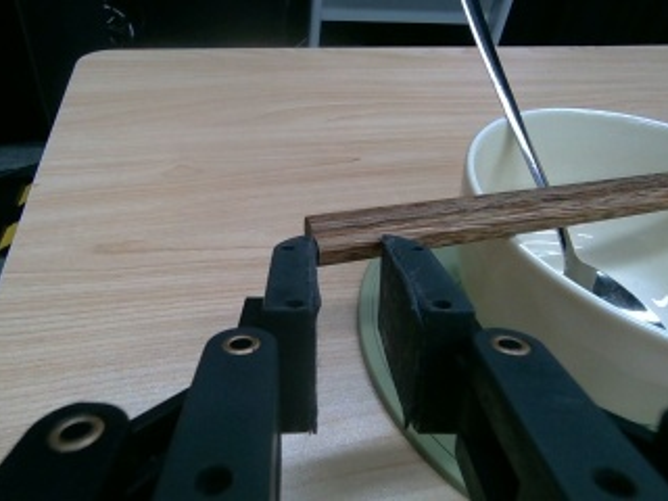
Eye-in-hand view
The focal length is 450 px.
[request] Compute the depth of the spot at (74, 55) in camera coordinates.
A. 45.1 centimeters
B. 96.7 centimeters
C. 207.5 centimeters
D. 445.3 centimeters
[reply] B.
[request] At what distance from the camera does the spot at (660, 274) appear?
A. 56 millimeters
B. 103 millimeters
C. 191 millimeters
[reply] C.
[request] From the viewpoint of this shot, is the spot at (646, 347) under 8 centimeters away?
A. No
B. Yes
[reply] A.
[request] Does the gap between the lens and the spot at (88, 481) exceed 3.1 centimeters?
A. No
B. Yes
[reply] B.
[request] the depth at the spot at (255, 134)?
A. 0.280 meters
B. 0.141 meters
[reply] A.
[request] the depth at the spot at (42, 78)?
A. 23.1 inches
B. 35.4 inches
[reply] B.
